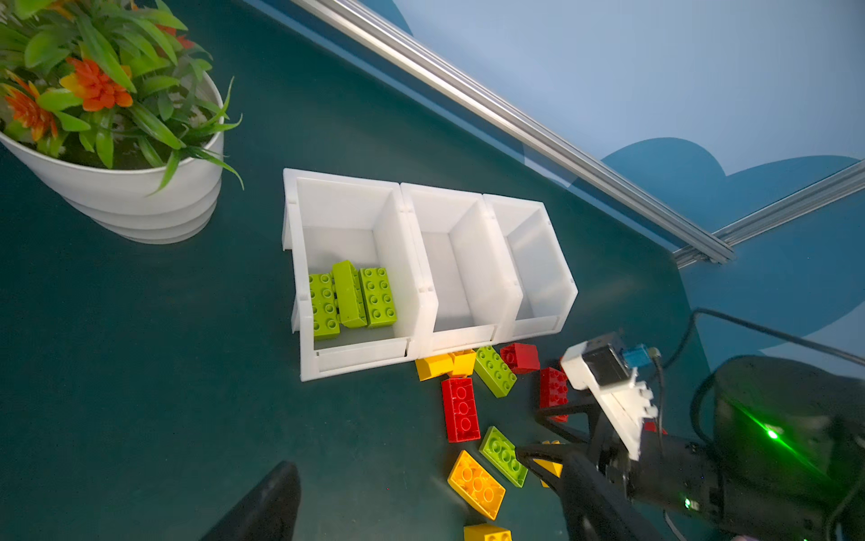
Question: Are both of these false from the camera's view: 'the small lime green brick at (374, 277) is right of the gripper' and 'the gripper is left of the small lime green brick at (374, 277)'?
[A] yes [B] no
Answer: [A]

Question: If the image gets a direction arrow showing which way the gripper must move to reach the small lime green brick at (374, 277), does it point left or right?
[A] left [B] right
Answer: [A]

